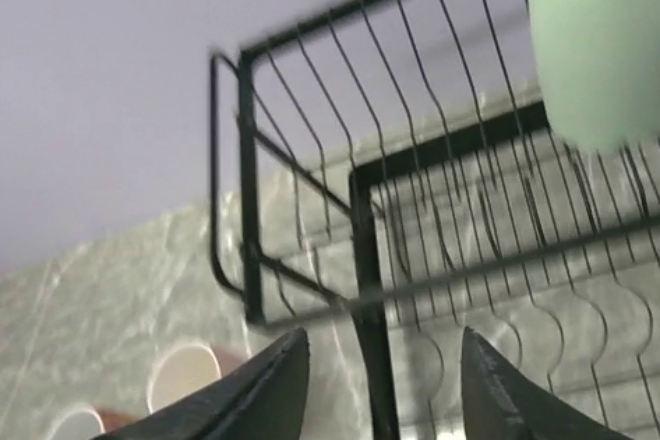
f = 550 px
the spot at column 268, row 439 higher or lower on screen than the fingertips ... lower
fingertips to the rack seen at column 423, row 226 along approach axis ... 31.9 cm
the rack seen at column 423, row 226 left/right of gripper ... right
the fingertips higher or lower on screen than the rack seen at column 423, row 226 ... lower
